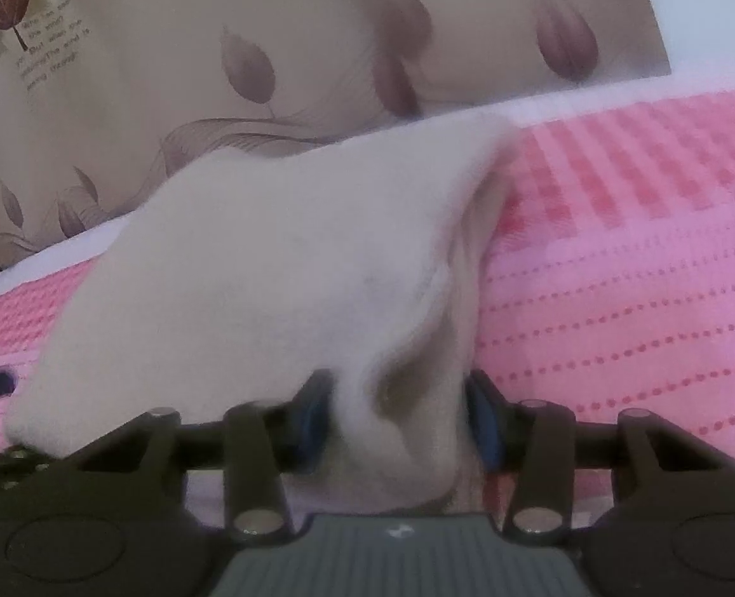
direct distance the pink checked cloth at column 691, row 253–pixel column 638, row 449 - 14.9 centimeters
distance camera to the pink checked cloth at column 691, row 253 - 17.3 centimeters
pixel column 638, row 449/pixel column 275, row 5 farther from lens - pixel column 275, row 5
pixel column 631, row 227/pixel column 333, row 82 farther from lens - pixel column 333, row 82
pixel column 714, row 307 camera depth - 14.7 centimeters
